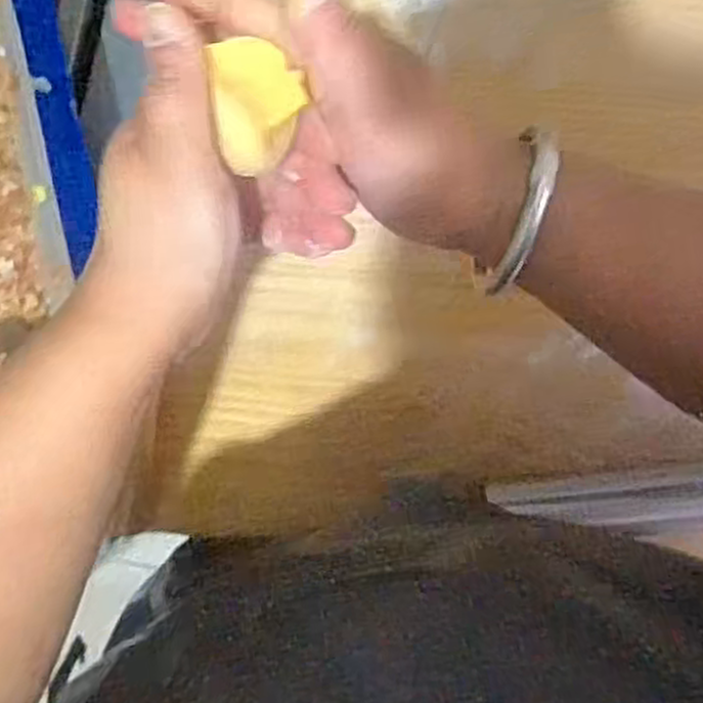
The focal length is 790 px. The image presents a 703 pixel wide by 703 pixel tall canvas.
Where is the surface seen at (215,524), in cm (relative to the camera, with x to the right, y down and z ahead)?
(-7.8, 9.5, 46.9)

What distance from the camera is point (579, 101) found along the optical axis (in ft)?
1.479

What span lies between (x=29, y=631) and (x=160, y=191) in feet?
0.468

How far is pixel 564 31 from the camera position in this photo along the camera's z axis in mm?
462

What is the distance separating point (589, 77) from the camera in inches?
18.25

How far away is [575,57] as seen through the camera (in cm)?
46.3

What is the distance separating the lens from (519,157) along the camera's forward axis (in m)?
0.257

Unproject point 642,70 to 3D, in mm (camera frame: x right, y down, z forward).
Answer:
(179, -175, 462)

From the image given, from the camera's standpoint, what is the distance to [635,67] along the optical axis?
461 mm

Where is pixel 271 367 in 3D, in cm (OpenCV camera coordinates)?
(-4.7, 0.6, 46.8)

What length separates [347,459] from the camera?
47.3cm

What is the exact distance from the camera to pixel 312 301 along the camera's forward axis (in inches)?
18.38

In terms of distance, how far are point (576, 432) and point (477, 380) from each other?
62 millimetres

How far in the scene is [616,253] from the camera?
284 millimetres
